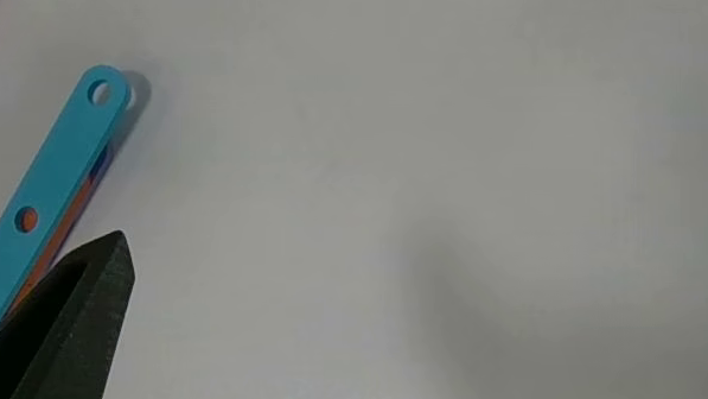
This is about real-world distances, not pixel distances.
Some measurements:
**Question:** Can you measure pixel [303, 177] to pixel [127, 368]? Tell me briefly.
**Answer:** Estimated: 3.4 in.

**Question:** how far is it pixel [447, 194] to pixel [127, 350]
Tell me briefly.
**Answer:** ~4.6 in

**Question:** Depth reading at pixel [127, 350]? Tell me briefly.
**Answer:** Somewhere near 10.0 in.

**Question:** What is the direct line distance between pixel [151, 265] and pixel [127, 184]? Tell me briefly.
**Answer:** My estimate is 1.2 in.

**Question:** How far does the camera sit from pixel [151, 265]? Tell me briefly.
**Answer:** Maybe 10.2 in.

